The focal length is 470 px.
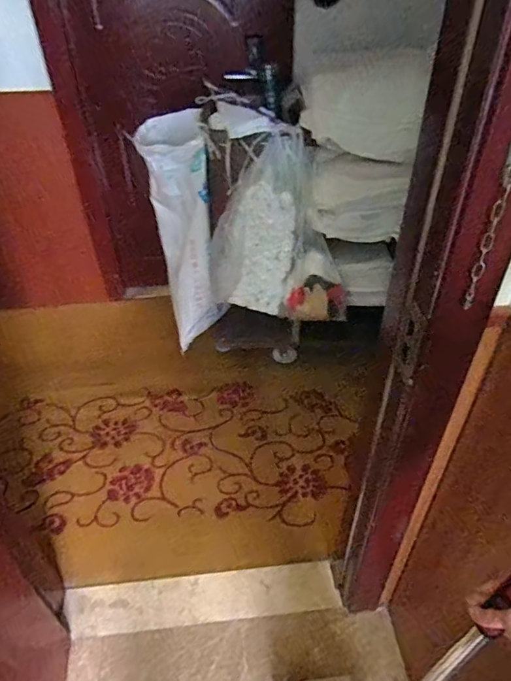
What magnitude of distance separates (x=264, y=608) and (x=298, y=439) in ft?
1.913

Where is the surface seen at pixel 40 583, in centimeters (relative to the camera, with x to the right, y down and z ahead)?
(-59.9, 67.7, 132.1)

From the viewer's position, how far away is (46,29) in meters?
1.661

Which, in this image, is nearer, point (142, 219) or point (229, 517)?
point (229, 517)

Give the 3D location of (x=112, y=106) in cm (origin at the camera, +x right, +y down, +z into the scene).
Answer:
(-56.8, -92.5, 187.4)

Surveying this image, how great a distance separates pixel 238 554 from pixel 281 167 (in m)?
1.196

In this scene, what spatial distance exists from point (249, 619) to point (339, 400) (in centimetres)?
83.2

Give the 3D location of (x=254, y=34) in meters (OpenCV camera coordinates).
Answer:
(-0.004, -1.099, 1.704)

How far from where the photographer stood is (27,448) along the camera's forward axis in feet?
5.745

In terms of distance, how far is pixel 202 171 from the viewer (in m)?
1.504

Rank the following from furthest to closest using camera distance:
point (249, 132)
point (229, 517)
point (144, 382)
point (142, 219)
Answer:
point (142, 219)
point (144, 382)
point (229, 517)
point (249, 132)

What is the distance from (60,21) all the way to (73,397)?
53.57 inches

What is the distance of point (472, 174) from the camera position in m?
0.529

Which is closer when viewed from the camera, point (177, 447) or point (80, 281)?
point (177, 447)

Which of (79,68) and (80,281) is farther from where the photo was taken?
(80,281)

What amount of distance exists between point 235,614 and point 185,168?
4.394ft

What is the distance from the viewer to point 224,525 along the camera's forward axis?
1537 millimetres

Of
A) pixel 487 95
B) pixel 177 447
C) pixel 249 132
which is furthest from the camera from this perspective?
pixel 177 447

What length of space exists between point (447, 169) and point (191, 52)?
1547 mm

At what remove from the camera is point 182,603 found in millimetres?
1313

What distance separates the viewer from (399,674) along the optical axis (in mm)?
1182

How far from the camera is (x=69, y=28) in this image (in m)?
1.686

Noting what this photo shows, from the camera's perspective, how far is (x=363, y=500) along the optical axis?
3.409 feet
